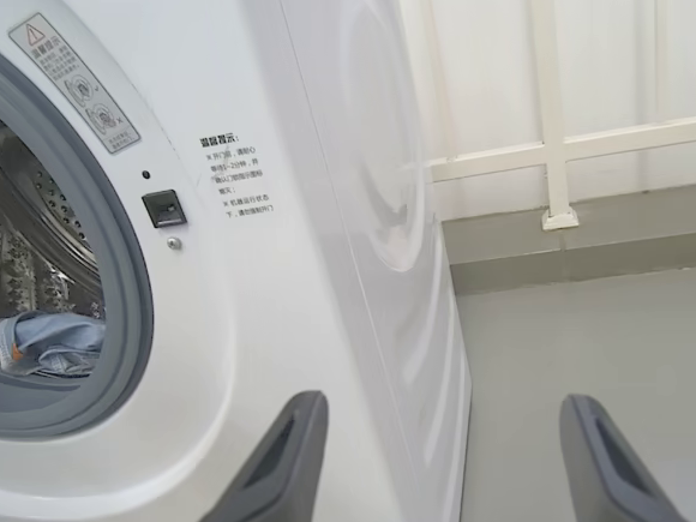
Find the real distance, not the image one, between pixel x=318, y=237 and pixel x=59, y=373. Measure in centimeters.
~33.3 cm
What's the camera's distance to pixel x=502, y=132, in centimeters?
~114.3 cm
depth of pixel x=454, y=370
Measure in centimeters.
~72.4 cm
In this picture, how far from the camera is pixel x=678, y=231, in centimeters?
~101.1 cm
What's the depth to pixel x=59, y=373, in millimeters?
~555 mm
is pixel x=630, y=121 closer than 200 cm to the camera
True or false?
true
